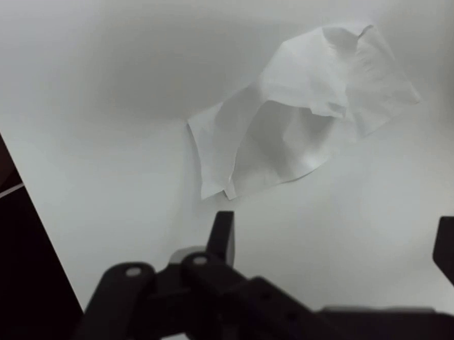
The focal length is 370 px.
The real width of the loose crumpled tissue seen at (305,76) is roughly 4.2 inches.
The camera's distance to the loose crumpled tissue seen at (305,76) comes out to 13.5 inches.
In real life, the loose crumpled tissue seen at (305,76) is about 8.5 inches long.
